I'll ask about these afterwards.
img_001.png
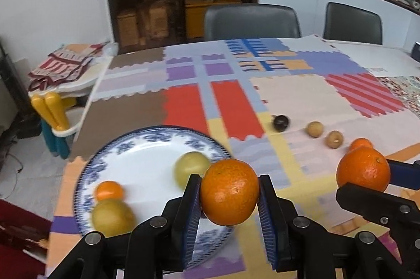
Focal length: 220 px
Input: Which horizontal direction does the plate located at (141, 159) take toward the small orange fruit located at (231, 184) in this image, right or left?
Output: right
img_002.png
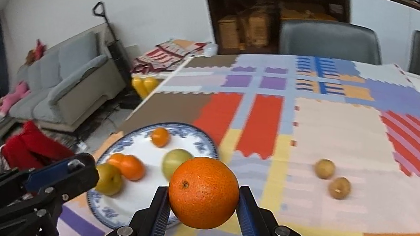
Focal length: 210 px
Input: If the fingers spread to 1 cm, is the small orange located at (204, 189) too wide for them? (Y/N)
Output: Y
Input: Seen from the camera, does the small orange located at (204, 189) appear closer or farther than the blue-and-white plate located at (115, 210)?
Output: closer
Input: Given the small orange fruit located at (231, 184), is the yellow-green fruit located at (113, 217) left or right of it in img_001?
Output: left
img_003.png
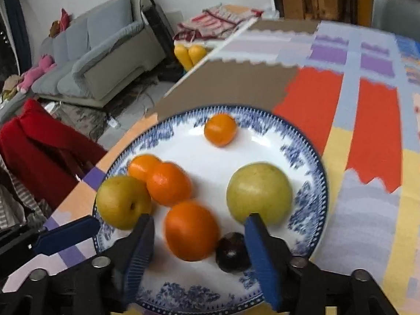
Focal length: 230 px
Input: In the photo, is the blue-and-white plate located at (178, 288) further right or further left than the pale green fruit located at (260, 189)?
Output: left
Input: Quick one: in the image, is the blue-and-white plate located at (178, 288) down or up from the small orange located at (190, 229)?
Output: down
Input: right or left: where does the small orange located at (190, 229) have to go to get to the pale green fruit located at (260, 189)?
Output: right
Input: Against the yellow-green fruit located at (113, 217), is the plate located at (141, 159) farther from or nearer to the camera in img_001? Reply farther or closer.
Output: farther
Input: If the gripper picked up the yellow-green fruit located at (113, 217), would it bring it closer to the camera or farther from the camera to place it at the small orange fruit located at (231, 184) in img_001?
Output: closer
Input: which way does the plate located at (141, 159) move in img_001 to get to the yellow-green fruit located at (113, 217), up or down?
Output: down
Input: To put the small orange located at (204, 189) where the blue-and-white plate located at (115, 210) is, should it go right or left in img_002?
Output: left
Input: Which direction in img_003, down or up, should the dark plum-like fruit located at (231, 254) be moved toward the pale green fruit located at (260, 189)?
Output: up
